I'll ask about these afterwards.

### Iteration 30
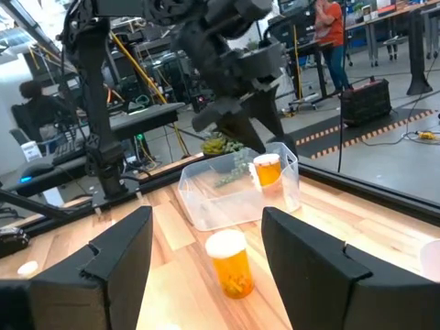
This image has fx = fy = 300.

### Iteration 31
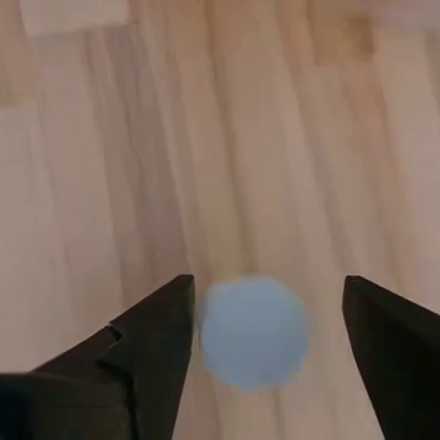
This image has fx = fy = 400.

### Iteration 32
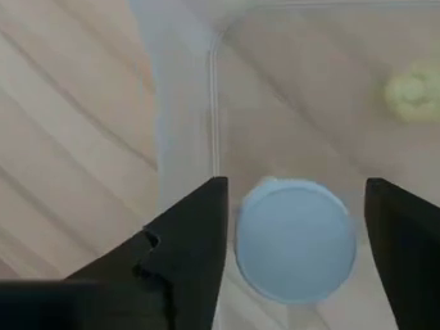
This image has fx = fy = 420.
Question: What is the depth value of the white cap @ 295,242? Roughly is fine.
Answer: Maybe 4 inches.

